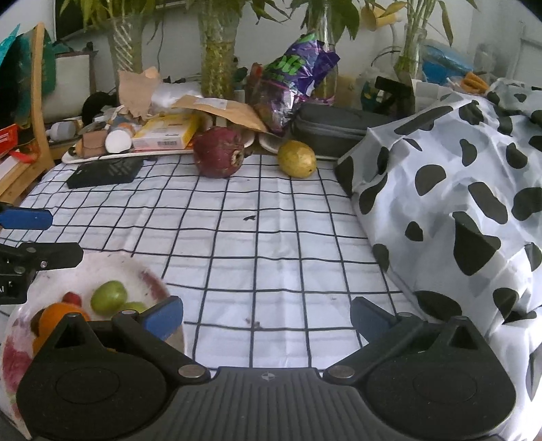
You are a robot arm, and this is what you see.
What's the range from the camera to point column 67, row 223, in centimeters? Tell me briefly.
Answer:
It's roughly 28.8 centimetres from the lens.
I'd like the distance from the camera to point column 83, row 109. Give it in centimeters. Tell me briefly.
Answer:
About 70.5 centimetres.
How far back from the lens is point column 473, row 160, in centimeters? Tell me briefly.
Answer:
Roughly 27.8 centimetres from the viewpoint.
Estimate how far from the lens point column 49, row 207 is. Give it in centimeters. Tell me briefly.
Answer:
Roughly 31.0 centimetres from the viewpoint.
From the camera, how far is point column 196, row 194, in centimeters? Tell me briefly.
Answer:
It's about 34.6 centimetres away.
